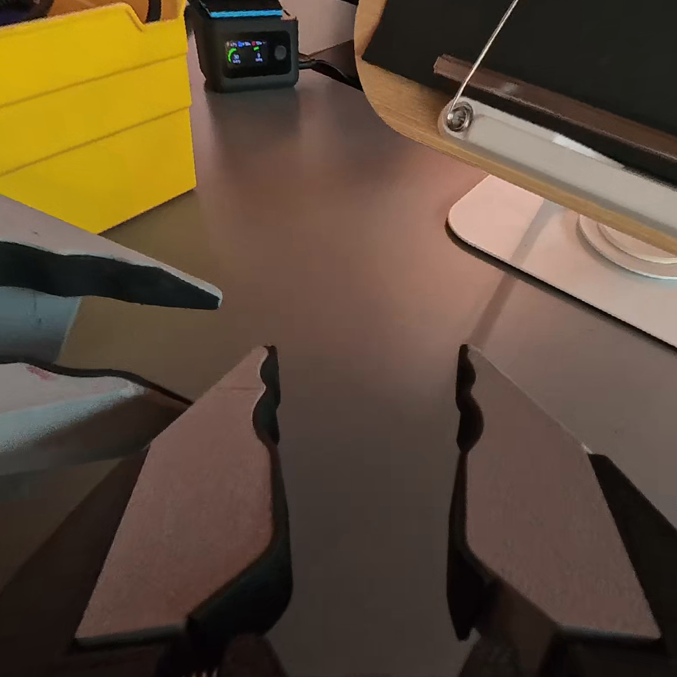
[request] Compared with the screen @ (249, 54), is the spot at pixel (464, 530) closer to the camera? Format: JSON
[reply] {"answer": true}
[request] Does the spot at pixel (57, 28) or the spot at pixel (573, 568) sit farther from the camera? Format: JSON
[reply] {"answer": "spot at pixel (57, 28)"}
[request] What's the distance to the spot at pixel (290, 626) from the camera position? Answer in inches. Format: JSON
[reply] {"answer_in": 6.0}
